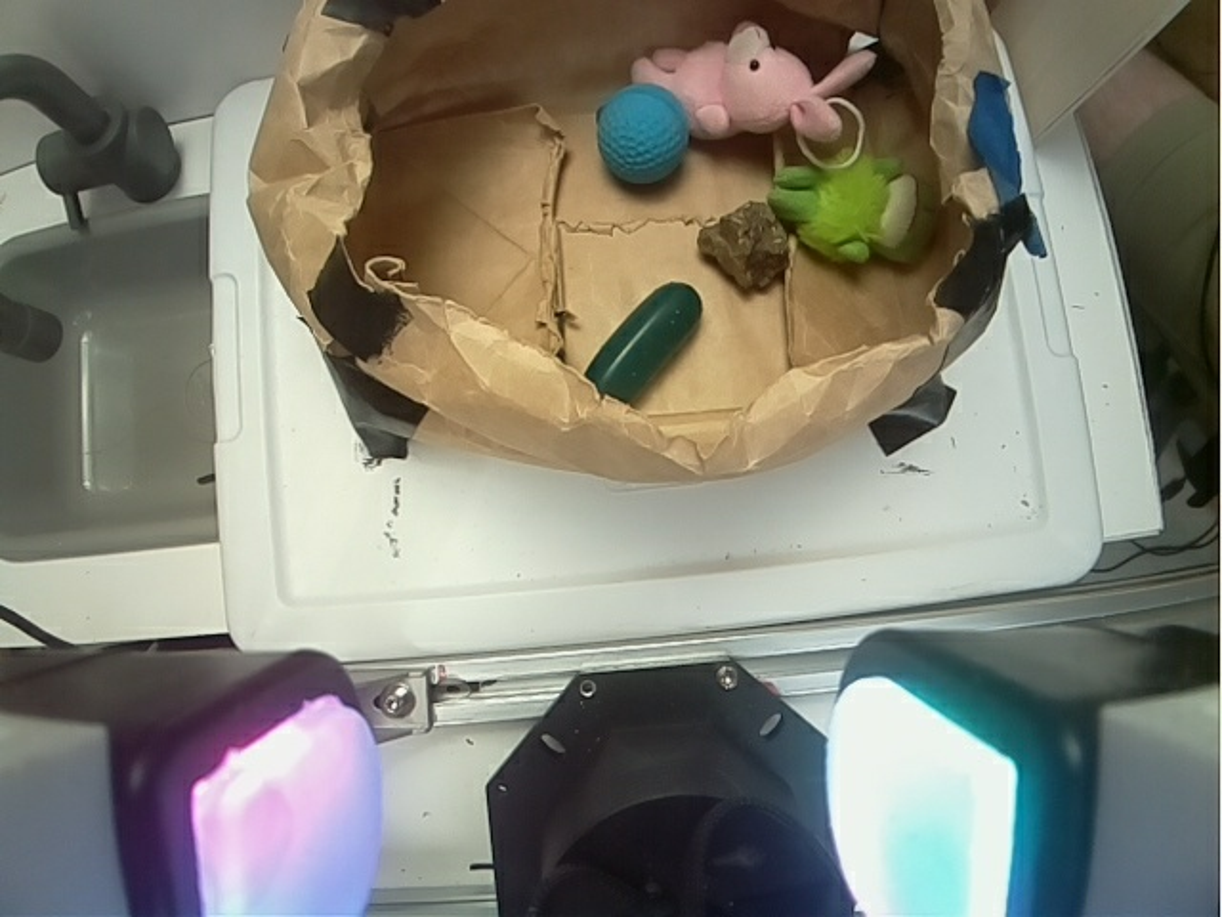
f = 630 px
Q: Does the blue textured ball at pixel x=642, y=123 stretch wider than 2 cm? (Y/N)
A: Y
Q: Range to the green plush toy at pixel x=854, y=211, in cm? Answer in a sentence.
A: Seen from the camera, the green plush toy at pixel x=854, y=211 lies at a depth of 26.2 cm.
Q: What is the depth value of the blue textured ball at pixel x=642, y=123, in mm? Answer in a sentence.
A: The depth of the blue textured ball at pixel x=642, y=123 is 261 mm.
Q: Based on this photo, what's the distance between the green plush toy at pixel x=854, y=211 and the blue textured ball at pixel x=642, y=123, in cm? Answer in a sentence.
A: The green plush toy at pixel x=854, y=211 and the blue textured ball at pixel x=642, y=123 sit about 9.7 cm from each other.
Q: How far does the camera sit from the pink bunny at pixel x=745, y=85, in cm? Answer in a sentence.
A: The pink bunny at pixel x=745, y=85 sits 25.6 cm from the camera.
